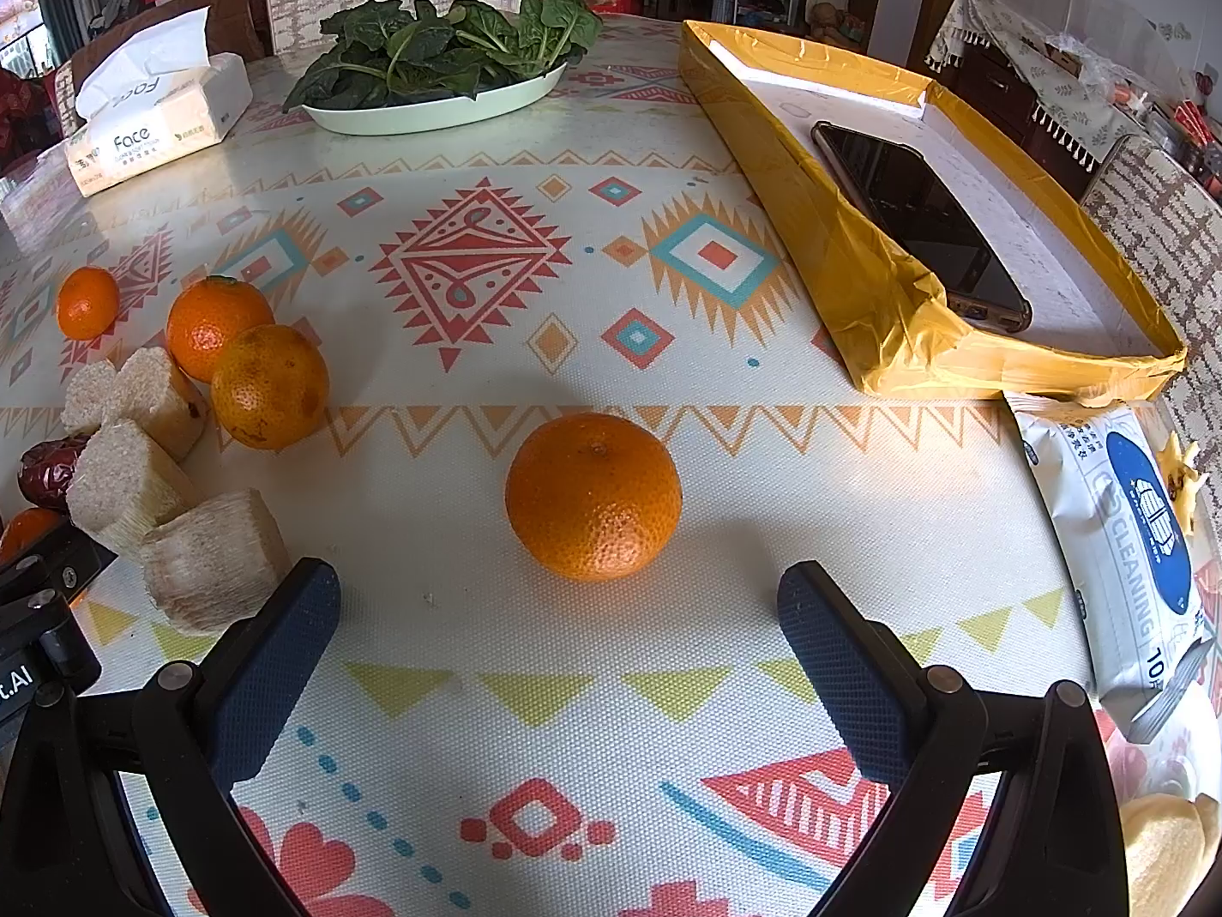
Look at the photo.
Query: Which one is more in the foreground, the mandarin at pixel <592, 491> or the phone?
Result: The mandarin
Query: Ignore everything else; how wide is the mandarin at pixel <592, 491>?
Result: ~1.4 inches
